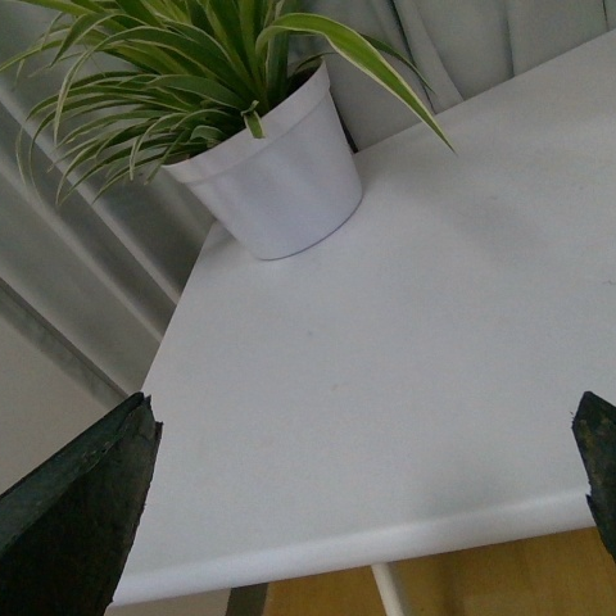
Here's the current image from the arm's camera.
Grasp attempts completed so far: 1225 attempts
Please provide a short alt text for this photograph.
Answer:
A potted plant with striped green leaves stands on a white table in front of grey curtains.
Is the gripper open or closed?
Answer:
It is open.
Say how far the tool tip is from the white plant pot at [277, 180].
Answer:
Estimated at 38.0 centimetres.
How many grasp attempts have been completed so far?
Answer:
1225 attempts.
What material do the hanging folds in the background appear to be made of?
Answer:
Fabric.
